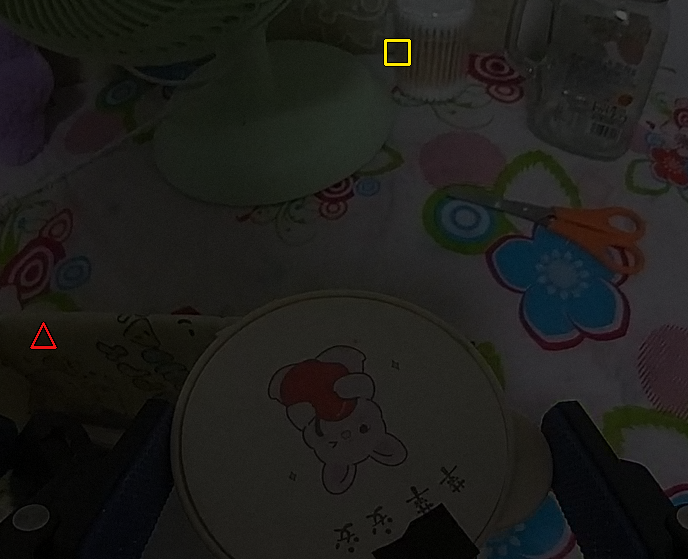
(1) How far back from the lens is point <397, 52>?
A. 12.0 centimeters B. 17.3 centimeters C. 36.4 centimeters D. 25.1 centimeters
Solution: C.
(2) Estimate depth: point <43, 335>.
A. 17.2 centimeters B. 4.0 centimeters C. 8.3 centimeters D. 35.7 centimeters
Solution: A.
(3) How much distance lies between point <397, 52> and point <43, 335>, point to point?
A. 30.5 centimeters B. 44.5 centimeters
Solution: A.
